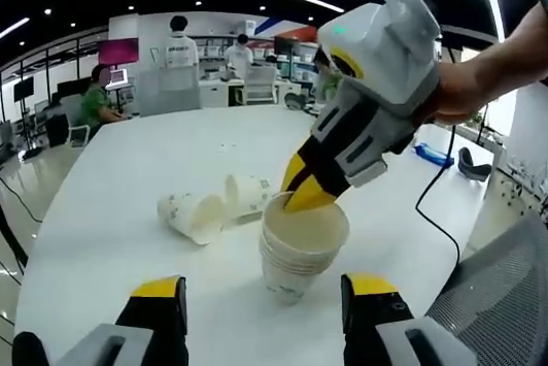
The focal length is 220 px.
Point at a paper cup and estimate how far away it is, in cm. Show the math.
Position in the image: (196, 215)
Edges: (189, 237), (191, 193)
Size in the image = √((191 - 189)² + (237 - 193)²) = 44 px
True size ≈ 5.9 cm
Depth = focal length × true size / size in the image = 220 × 5.9 / 44 = 29.5 cm
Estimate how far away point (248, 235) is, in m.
0.319
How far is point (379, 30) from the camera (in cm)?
8.9
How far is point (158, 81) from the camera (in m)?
1.391
